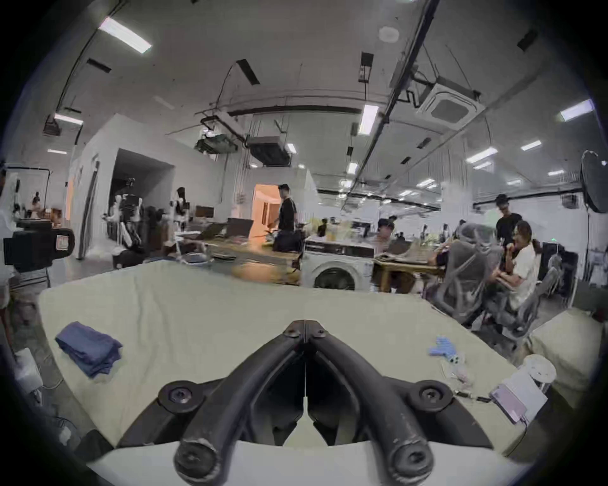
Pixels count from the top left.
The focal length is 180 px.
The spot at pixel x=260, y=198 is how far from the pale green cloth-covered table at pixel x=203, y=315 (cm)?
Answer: 641.2 cm
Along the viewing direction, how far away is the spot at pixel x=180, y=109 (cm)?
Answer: 406.4 cm from the camera.
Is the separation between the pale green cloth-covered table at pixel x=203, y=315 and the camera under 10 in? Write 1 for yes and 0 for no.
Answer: 0
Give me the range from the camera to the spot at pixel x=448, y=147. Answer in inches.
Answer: About 182.4 in from the camera.
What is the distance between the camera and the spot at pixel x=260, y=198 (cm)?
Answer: Looks like 656.1 cm.
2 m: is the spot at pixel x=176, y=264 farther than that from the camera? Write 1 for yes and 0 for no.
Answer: 0
